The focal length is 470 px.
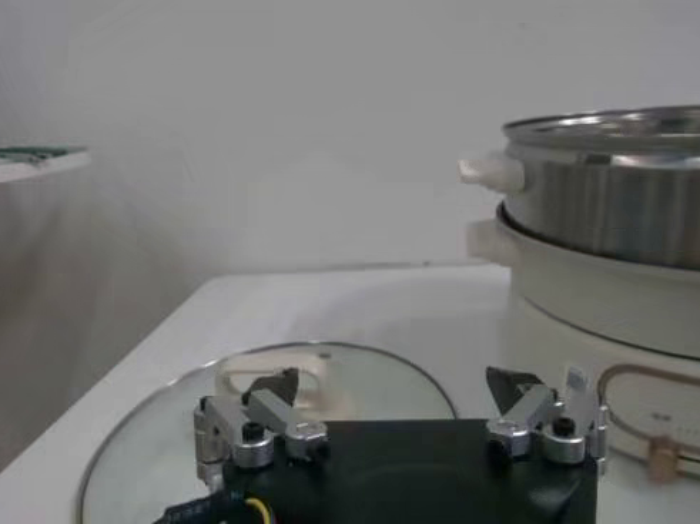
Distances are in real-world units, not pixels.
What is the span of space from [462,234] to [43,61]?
653 mm

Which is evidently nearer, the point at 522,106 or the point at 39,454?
the point at 39,454

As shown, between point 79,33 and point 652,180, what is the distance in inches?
28.90

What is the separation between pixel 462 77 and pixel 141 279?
1.931ft

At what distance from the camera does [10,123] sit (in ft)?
2.355

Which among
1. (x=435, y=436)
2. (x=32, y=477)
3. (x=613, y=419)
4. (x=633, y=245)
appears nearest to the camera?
(x=435, y=436)

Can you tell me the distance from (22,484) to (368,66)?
1.901 ft

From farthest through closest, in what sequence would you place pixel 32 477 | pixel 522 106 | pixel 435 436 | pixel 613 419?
pixel 522 106
pixel 32 477
pixel 613 419
pixel 435 436

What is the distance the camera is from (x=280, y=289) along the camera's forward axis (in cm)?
67.9

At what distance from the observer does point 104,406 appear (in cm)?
44.0

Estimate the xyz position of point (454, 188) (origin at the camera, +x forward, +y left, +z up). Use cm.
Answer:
(67.7, -15.2, 10.6)

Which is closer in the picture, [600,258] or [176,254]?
[600,258]

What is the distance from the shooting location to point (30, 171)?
525mm

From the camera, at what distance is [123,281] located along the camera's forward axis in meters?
0.787

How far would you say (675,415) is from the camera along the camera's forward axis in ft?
0.908

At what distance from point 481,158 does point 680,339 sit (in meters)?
0.183

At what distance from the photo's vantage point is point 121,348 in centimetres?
83.3

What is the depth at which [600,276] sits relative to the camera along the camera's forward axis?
0.286m

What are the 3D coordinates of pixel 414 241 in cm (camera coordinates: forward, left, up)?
(71.0, -9.8, 3.1)

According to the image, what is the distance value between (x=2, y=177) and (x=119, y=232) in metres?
0.269

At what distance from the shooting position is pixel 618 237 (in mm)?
270

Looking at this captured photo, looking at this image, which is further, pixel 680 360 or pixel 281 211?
pixel 281 211

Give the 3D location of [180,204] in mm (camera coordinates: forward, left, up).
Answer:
(732, 261, 89)
